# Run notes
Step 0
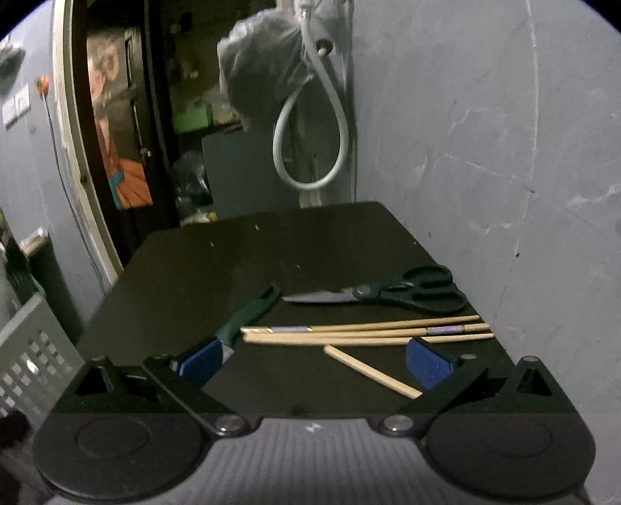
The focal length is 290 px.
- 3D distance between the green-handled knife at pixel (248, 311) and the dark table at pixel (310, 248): 5.9 inches
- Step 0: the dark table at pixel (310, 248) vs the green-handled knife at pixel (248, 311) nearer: the green-handled knife
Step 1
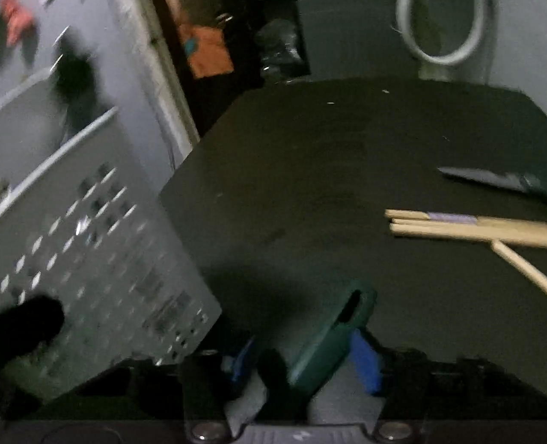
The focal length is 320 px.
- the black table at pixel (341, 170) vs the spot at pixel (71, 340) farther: the black table at pixel (341, 170)
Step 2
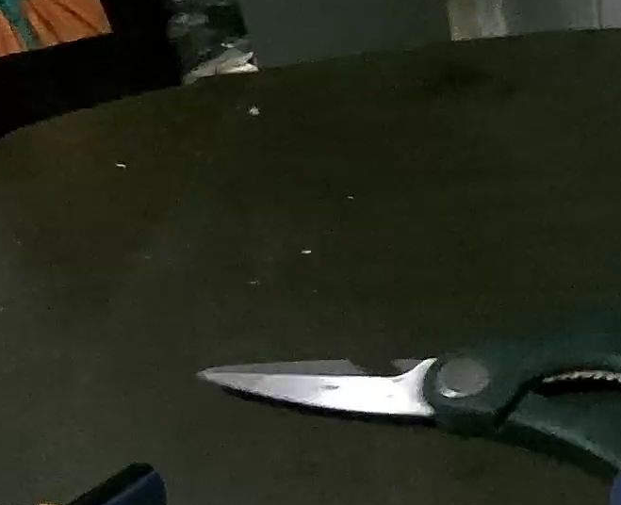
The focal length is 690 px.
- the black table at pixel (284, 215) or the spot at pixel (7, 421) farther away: the black table at pixel (284, 215)
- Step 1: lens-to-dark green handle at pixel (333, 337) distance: 6.7 inches
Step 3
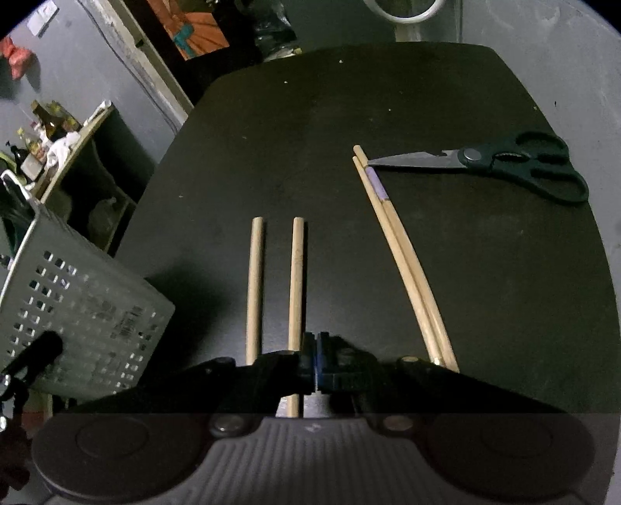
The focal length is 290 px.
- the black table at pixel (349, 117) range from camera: 10.3 inches
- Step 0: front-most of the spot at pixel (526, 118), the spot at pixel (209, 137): the spot at pixel (526, 118)
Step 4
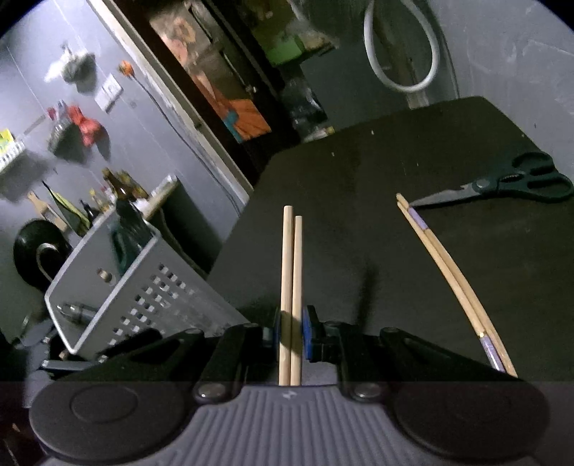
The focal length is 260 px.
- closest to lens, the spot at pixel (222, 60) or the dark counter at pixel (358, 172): the dark counter at pixel (358, 172)
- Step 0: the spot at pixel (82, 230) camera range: 28.8 inches
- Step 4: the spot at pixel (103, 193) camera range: 44.6 inches
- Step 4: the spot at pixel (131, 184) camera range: 42.8 inches
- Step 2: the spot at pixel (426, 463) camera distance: 7.2 inches
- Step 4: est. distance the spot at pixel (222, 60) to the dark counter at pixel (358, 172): 58.6 inches
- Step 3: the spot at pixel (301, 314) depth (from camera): 7.4 inches
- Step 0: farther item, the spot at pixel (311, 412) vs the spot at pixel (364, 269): the spot at pixel (364, 269)
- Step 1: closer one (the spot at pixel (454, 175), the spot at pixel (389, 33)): the spot at pixel (454, 175)
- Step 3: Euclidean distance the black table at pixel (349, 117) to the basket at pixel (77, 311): 11.4 inches
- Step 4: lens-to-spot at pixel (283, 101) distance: 63.1 inches
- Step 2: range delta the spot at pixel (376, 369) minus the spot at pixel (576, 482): 2.2 inches
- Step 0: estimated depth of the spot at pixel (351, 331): 10.5 inches
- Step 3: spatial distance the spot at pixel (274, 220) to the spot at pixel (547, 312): 8.5 inches
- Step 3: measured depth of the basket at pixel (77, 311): 5.3 inches
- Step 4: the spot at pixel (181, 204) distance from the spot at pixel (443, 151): 44.2 inches
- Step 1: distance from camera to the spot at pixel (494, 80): 19.7 inches
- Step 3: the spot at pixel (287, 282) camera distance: 8.0 inches
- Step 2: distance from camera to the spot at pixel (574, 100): 12.7 inches
